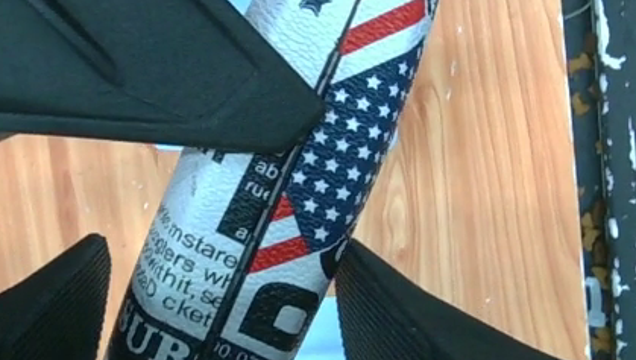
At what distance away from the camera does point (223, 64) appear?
111 mm

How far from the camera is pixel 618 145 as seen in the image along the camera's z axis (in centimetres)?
27.9

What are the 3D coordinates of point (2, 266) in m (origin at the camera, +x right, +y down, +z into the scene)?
(-0.199, 0.055, 0.391)

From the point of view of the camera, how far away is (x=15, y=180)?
377mm

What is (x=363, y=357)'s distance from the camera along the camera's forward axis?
0.114 m

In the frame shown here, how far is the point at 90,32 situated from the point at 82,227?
0.920ft

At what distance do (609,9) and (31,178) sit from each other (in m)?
0.309

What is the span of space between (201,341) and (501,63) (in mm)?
208

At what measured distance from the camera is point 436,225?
306mm

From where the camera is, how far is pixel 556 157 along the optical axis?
28.7cm

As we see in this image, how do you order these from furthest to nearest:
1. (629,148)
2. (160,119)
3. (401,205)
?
(401,205), (629,148), (160,119)

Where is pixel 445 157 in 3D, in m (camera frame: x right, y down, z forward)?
(0.055, -0.010, 0.300)

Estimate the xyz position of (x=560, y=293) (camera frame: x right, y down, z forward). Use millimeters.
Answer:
(101, 48, 295)

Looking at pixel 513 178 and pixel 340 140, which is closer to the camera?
pixel 340 140

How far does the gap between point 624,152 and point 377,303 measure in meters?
0.208

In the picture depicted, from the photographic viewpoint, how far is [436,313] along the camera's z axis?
0.329ft

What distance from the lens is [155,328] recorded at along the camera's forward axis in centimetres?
12.2

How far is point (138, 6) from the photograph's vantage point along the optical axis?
0.109m

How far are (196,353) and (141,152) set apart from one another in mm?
242

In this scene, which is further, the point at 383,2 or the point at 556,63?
the point at 556,63

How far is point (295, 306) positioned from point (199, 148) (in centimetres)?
3.5

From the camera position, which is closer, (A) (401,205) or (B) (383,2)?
(B) (383,2)

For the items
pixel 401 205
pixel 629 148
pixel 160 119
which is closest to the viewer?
pixel 160 119
